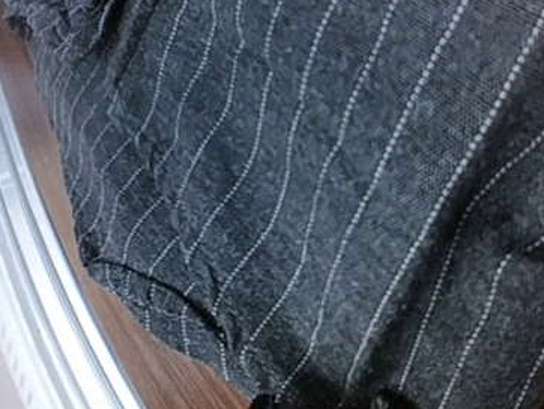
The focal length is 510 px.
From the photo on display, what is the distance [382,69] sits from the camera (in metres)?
0.079

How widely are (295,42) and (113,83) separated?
7.9cm

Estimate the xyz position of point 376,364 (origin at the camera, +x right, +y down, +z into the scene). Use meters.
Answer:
(0.018, 0.029, 0.088)

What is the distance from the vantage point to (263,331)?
0.110m

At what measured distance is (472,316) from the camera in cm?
7.3

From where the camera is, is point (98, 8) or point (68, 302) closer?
point (98, 8)

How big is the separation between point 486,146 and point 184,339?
0.088 meters

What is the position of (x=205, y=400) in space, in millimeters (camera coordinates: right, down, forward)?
(-20, 58, 143)

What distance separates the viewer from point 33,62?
0.674ft

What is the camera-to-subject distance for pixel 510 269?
0.222ft

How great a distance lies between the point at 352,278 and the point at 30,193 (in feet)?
0.624

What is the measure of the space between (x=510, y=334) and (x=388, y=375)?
26 millimetres

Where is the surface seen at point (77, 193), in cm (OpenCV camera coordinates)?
(-6.8, -0.3, 17.0)

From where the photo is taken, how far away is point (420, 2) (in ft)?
0.237

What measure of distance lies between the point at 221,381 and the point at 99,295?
0.070 metres

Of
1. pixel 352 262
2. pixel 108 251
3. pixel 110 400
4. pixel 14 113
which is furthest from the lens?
pixel 14 113

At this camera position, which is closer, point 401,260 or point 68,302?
point 401,260

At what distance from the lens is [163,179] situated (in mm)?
133

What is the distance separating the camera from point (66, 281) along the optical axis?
8.01 inches

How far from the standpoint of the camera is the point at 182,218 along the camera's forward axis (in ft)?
0.418

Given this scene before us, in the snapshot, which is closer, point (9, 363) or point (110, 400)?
point (110, 400)

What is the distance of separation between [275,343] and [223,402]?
0.140 ft

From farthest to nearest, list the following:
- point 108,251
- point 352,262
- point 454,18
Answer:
point 108,251
point 352,262
point 454,18
